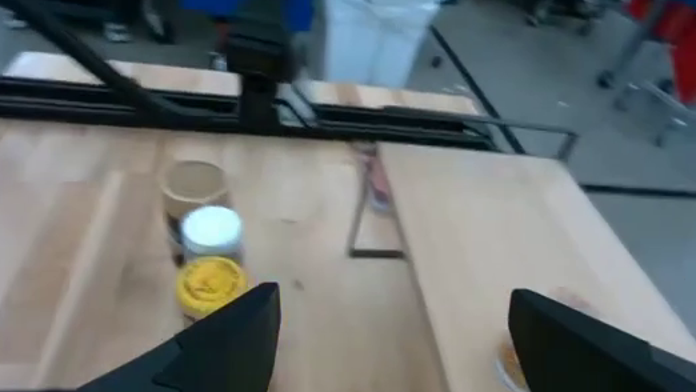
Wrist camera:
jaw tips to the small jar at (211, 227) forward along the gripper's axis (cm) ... 22.5
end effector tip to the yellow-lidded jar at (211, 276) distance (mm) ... 229
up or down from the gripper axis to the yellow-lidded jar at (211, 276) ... down
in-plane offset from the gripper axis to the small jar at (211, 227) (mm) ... left 126, down 61
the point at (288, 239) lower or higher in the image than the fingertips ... higher
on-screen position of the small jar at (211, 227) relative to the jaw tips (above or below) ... above
